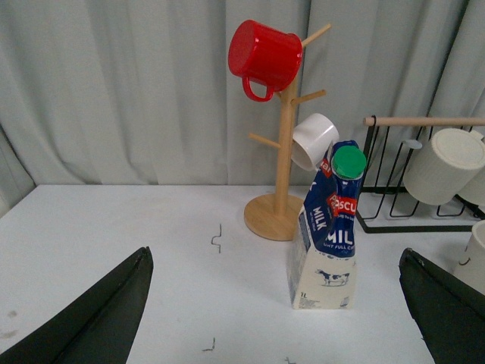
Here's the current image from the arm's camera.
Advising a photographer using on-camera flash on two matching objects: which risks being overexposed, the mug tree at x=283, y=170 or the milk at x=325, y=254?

The milk

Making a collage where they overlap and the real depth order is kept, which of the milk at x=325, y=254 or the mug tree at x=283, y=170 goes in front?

The milk

